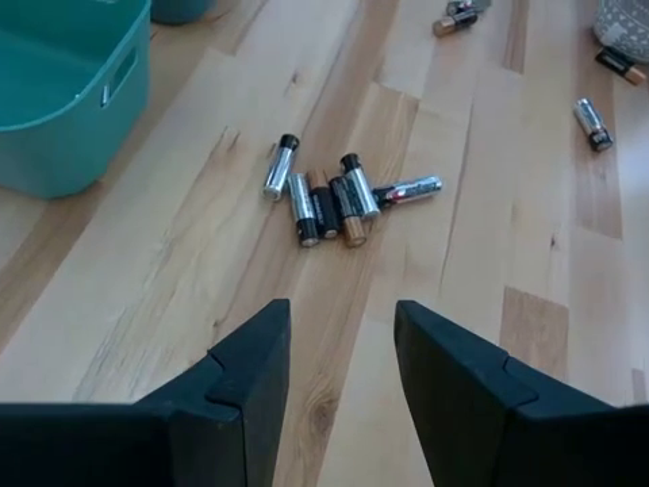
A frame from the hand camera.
Prompt: Give me the direct distance from the spot at (407,226) to the spot at (463,50). Answer in millimeters. Roughly is fine.
Response: 212 mm

Prompt: Let me know the depth of the spot at (644,158). Answer in millimeters. Roughly is fine.
Response: 388 mm

Prompt: The spot at (463,50) is how far from the camera in millimeters? Roughly is fine.
Response: 413 mm

Prompt: Measure the spot at (106,221) to the spot at (8,399), straight line. Answer in millimeters. Roughly is fine.
Response: 108 mm

Prompt: Distance of the spot at (8,294) from the lens in millimeters? Roughly is fine.
Response: 229 mm

